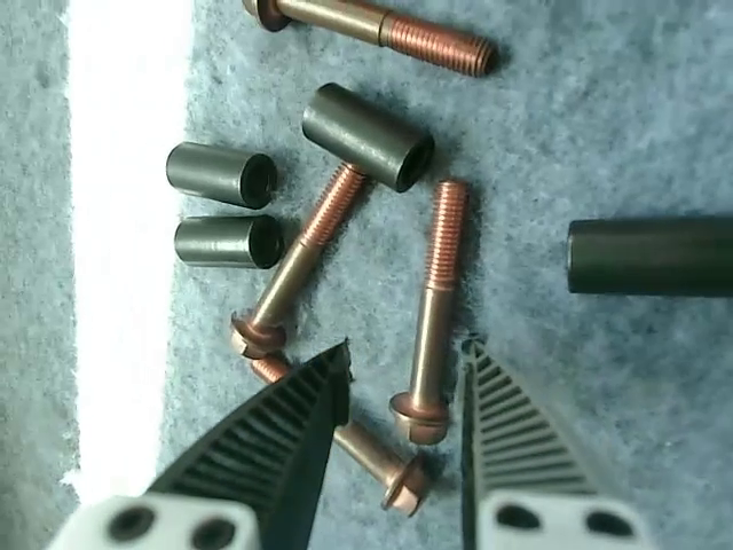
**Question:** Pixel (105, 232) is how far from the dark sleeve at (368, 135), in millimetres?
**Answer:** Around 139 millimeters.

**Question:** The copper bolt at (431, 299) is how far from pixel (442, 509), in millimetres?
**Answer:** Around 71 millimeters.

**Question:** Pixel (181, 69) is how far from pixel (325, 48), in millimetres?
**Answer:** Around 60 millimeters.

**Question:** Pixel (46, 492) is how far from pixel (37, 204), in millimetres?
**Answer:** Around 163 millimeters.

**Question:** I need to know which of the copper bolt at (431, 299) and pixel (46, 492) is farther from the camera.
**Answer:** Pixel (46, 492).

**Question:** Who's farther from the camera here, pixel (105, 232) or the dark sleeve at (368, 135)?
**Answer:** Pixel (105, 232).

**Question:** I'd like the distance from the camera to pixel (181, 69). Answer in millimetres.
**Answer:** Around 182 millimeters.

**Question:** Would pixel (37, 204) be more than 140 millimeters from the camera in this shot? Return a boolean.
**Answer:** True

